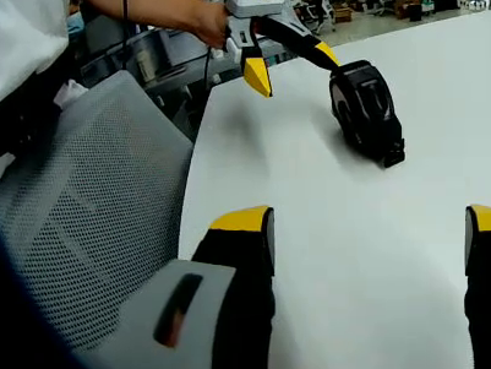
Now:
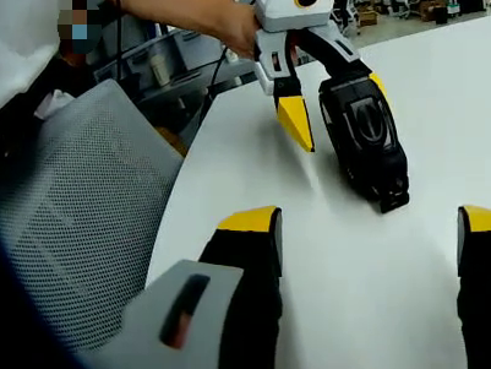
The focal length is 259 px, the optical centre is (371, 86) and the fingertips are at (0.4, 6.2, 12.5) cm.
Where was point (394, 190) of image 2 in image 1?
[394, 149]
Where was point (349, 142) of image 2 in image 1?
[359, 114]
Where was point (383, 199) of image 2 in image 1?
[386, 156]
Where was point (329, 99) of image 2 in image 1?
[341, 81]
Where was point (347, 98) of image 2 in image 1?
[358, 79]
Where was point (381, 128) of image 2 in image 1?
[384, 101]
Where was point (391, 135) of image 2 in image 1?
[390, 108]
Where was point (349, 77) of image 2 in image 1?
[357, 65]
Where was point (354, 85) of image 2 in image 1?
[363, 70]
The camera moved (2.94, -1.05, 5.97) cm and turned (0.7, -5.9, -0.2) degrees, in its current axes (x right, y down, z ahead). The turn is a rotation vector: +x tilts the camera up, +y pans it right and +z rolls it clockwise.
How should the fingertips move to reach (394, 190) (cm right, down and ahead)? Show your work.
Match in image 1: (394, 149)
Lens distortion: too large to triangulate
Depth by eye ≈ 17.4 cm
Right of the camera ≈ 1.7 cm
Down from the camera ≈ 7.4 cm
From the fingertips = (right, down, depth) − fingertips = (1.7, 7.4, 17.4) − (0.4, 6.2, 12.5) = (1.3, 1.2, 4.9) cm
Between the fingers? no
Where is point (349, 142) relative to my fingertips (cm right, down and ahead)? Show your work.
Match in image 1: (359, 114)
Lens distortion: small
With the camera's turn undone = (359, 114) rotated by (-0.7, 5.9, 0.2) degrees = (386, 117)
Shift in x = 386 − 349 = 37 px
Pixels from centre = 386 − 371 = 15 px
Depth = (focal length × move right − pixels from centre × move ahead) / shift = (259 × 2.94 − 15 × 5.97) / 37 = (761.46 − 89.55) / 37 = 671.91 / 37 = 18.2 cm
Right of the camera = (x − centre x) × depth / focal length = (349 − 371) × 18.2 / 259 = -1.5 cm
Down from the camera = (y − centre y) × depth / focal length = (142 − 86) × 18.2 / 259 = 3.9 cm
From the fingertips = (right, down, depth) − fingertips = (-1.5, 3.9, 18.2) − (0.4, 6.2, 12.5) = (-1.9, -2.3, 5.7) cm
Between the fingers? no
